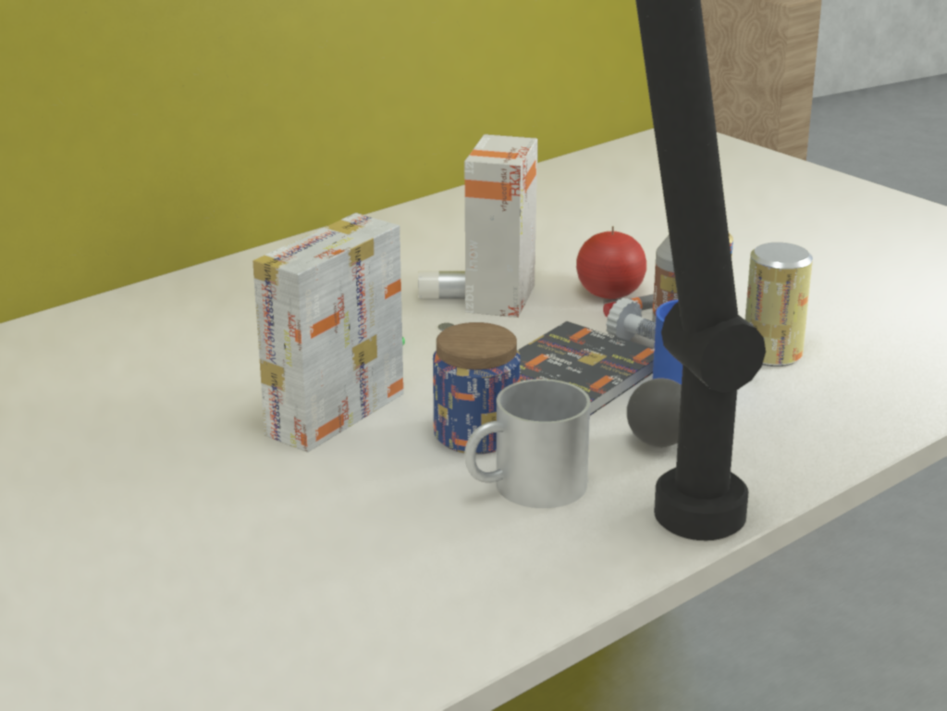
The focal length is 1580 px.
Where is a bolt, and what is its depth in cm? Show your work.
Location: (629, 321)
Opposite edges: (627, 339), (638, 304)
Size in pixels = sqrt((638 - 627)**2 + (339 - 304)**2) = 37 px
Actual size ~ 4.0 cm
Depth = focal length * actual size / size in pixels = 1580 * 4.0 / 37 = 170.8 cm
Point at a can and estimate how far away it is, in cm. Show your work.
Location: (780, 299)
Opposite edges: (770, 366), (782, 242)
Size in pixels = sqrt((782 - 770)**2 + (366 - 242)**2) = 125 px
Actual size ~ 13.3 cm
Depth = focal length * actual size / size in pixels = 1580 * 13.3 / 125 = 168.1 cm
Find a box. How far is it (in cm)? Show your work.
Location: (500, 225)
Opposite edges: (500, 136), (500, 315)
Size in pixels = 315 - 136 = 179 px
Actual size ~ 20.5 cm
Depth = focal length * actual size / size in pixels = 1580 * 20.5 / 179 = 180.9 cm
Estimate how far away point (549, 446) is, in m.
1.43
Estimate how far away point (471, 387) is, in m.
1.51
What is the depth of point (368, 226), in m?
1.57
